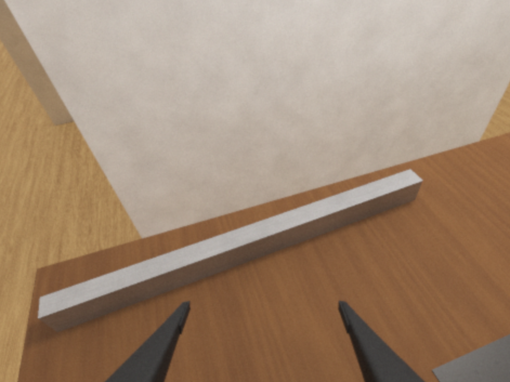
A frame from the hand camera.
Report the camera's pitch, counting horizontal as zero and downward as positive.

about 45 deg

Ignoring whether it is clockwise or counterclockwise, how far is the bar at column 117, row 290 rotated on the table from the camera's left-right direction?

about 20 deg

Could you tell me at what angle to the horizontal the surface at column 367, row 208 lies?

about 90 deg

